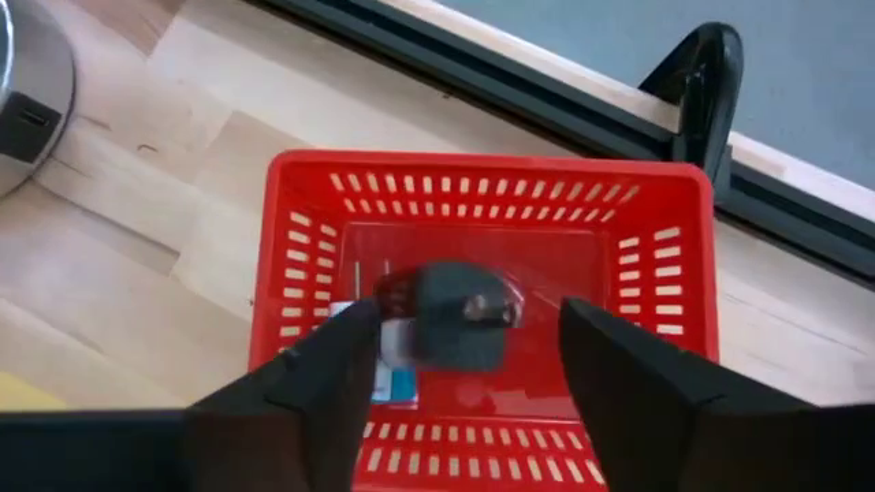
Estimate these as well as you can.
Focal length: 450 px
Give me the side offset to the small red basket at [486, 233], measured from the fingertips. I need it in centimetres.
Answer: Right 1.2cm.
Report the depth value at the small red basket at [486, 233]. I need it in centimetres.
Answer: 20.0cm.
